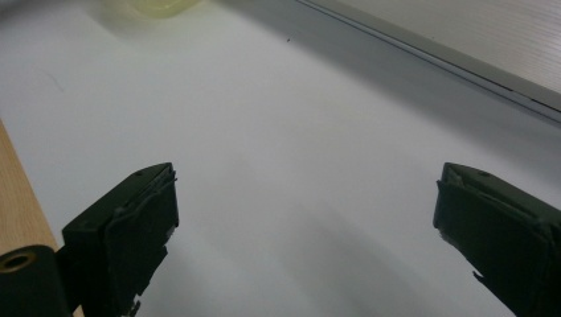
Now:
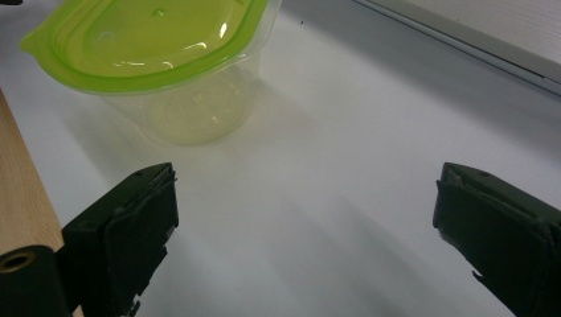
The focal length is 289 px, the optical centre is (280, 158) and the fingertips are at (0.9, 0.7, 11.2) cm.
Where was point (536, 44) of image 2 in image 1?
[505, 61]
